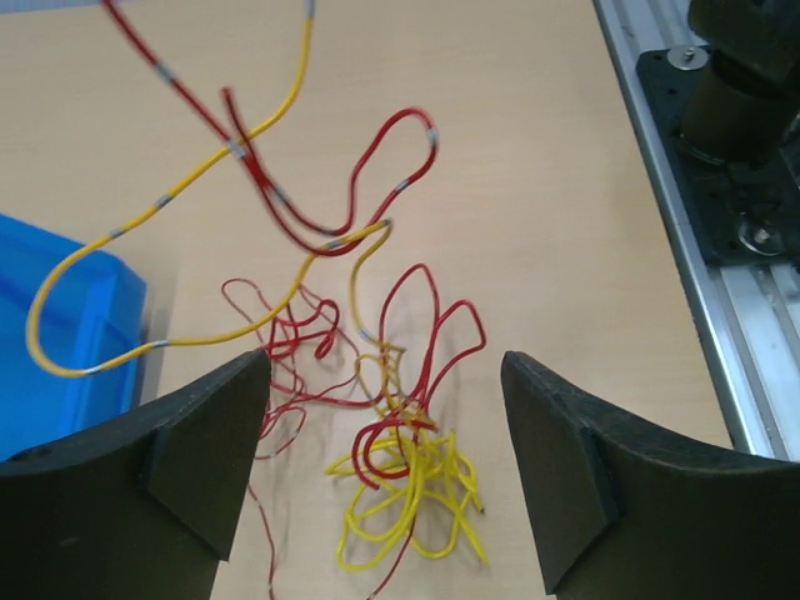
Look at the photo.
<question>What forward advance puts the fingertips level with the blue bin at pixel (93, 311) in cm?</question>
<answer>Approx. 8.4 centimetres.</answer>
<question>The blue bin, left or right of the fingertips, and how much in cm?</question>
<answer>16.4 centimetres to the left.</answer>
